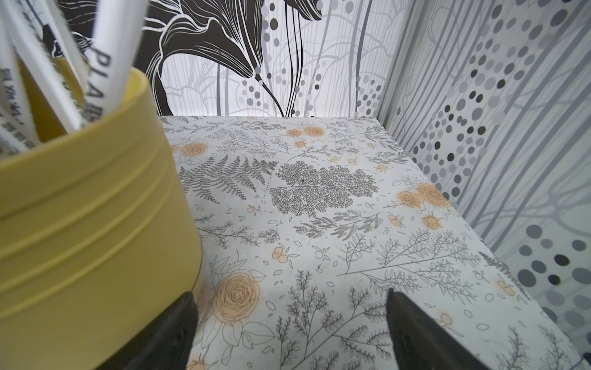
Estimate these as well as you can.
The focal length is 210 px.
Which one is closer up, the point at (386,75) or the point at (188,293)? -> The point at (188,293)
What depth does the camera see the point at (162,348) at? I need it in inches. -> 2.8 inches
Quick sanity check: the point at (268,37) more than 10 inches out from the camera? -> Yes
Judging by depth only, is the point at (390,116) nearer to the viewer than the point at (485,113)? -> No
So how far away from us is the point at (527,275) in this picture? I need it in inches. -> 9.5 inches
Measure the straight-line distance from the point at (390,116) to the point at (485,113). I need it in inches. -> 8.0 inches
